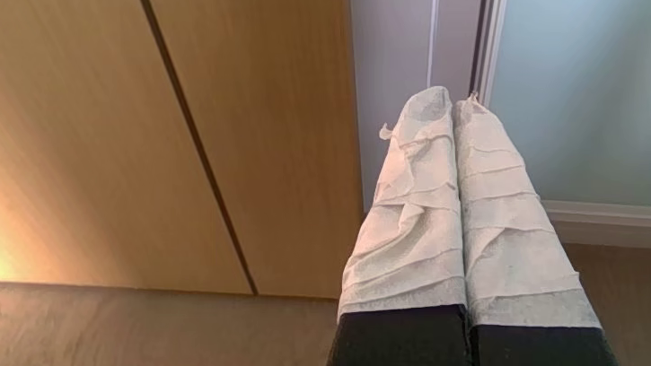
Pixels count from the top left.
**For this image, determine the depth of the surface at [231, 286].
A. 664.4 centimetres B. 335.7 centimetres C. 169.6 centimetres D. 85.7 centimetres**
D.

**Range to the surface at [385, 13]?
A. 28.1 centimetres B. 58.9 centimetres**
B.

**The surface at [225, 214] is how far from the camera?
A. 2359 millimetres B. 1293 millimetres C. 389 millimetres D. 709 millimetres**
D.

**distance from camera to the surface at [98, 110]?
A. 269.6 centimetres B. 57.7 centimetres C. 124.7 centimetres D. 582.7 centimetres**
B.

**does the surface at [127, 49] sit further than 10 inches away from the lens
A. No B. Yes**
B.

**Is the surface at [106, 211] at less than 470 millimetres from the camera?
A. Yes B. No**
B.

